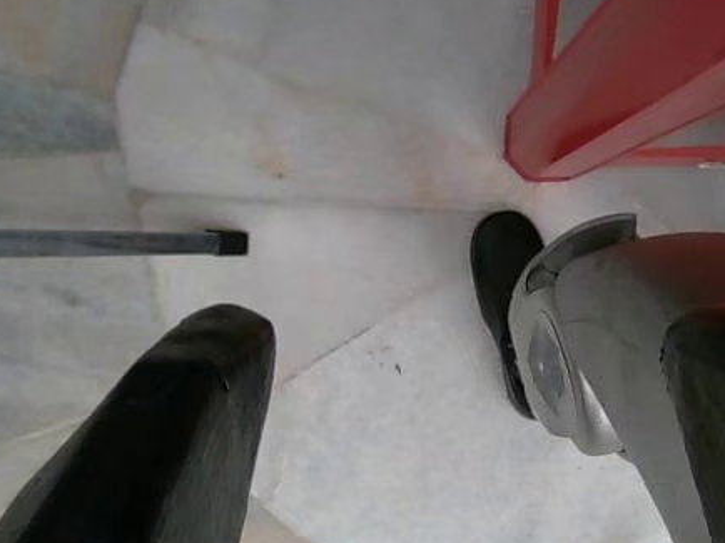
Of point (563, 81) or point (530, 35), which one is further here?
point (530, 35)

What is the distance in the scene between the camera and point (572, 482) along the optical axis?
0.612 metres

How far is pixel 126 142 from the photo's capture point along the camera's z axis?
631 mm

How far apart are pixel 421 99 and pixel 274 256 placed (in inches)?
7.59

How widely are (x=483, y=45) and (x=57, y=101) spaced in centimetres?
38.2

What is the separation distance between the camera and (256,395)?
0.094 metres

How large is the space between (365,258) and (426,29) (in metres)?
0.207

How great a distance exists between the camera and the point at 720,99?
0.266 metres

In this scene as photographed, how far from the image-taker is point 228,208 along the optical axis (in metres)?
0.628

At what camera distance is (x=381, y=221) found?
614mm

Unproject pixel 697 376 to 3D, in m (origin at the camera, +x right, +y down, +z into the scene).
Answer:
(0.046, 0.014, 0.088)

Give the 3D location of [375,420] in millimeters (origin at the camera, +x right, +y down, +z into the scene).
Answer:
(13, 140, 630)

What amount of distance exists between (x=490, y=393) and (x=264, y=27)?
384 millimetres

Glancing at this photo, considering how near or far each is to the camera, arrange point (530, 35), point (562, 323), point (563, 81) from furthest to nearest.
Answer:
point (530, 35), point (563, 81), point (562, 323)

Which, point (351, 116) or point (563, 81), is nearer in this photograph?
point (563, 81)

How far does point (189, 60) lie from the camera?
0.618 m

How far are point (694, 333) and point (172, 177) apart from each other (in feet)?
1.929

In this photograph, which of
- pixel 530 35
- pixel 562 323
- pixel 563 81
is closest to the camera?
pixel 562 323

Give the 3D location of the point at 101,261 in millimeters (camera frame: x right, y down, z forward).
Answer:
(-238, -8, 645)

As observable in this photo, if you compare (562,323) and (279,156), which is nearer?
(562,323)

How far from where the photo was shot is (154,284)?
0.642 metres

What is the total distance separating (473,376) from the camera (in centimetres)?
61.5

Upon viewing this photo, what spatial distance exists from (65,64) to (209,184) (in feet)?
0.536
